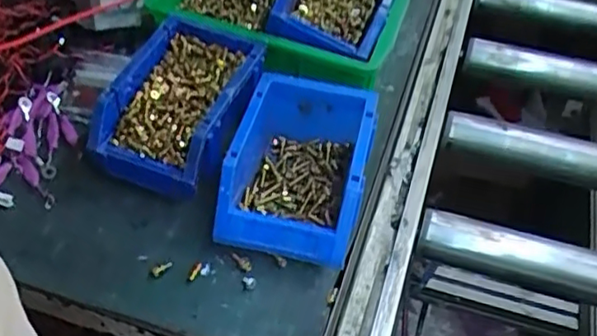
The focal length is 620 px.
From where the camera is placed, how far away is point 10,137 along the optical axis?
1.815 feet

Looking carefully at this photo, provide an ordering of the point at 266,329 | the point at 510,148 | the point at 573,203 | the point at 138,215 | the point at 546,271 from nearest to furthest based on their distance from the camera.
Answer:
the point at 266,329 < the point at 138,215 < the point at 546,271 < the point at 510,148 < the point at 573,203

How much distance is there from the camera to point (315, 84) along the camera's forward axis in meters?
0.533

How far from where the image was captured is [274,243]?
0.485 metres

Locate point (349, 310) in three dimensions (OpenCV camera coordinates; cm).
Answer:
(4.1, 11.5, 49.9)

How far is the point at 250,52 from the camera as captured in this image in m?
0.557

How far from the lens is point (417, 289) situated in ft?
2.815

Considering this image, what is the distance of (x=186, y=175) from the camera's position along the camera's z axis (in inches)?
19.89

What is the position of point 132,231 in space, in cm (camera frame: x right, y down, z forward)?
(-13.8, 5.3, 51.7)

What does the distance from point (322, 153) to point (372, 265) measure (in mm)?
109

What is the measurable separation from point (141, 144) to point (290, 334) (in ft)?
0.663

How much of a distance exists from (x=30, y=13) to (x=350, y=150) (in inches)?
13.41

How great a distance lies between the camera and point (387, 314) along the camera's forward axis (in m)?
0.509

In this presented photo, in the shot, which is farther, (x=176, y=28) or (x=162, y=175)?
(x=176, y=28)

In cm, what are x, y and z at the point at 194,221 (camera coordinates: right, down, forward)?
(-8.6, 4.4, 51.0)

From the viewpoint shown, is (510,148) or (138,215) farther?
(510,148)

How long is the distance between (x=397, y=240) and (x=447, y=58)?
0.710 ft

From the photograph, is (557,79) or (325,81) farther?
(557,79)

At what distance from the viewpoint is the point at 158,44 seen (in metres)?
0.565

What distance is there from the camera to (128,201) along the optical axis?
0.530 meters

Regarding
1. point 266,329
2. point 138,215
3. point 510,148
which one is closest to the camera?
point 266,329

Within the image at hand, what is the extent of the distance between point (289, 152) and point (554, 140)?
31.7cm

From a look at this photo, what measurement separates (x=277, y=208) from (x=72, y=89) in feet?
0.798
